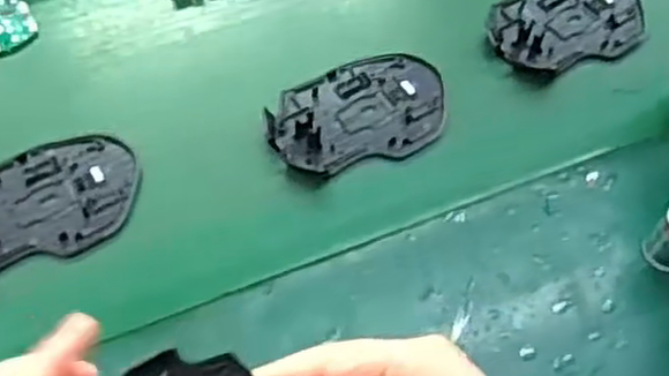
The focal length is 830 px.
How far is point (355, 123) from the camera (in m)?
0.497
